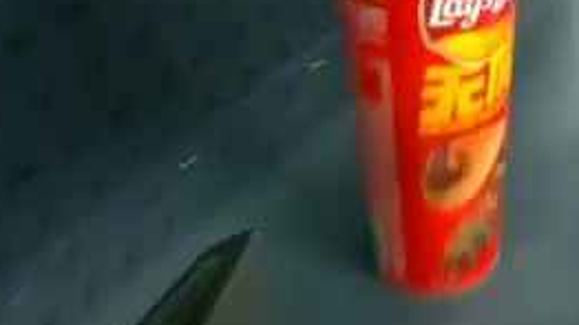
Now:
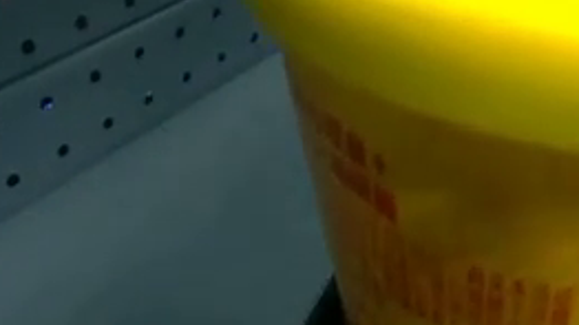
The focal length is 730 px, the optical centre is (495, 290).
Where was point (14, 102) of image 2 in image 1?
[273, 86]
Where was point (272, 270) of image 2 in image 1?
hidden
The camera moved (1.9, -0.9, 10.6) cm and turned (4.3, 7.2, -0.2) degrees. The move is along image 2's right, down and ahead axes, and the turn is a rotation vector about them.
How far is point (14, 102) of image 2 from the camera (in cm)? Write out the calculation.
In image 1: (273, 86)
Lens distortion: small
Without the rotation = (273, 86) rotated by (-4.3, -7.2, 0.2) degrees = (174, 135)
Shift in x = 174 - 14 = 160 px
Pixels from centre = 174 - 495 = -321 px
Depth = (focal length × move right - pixels from centre × move ahead) / shift = (730 × 1.9 - (-321) × 10.6) / 160 = (1387 - (-3402.6)) / 160 = 4789.6 / 160 = 29.9 cm
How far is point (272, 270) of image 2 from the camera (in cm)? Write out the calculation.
In image 1: hidden, so can't triangulate
Depth by eye ≈ 30.7 cm
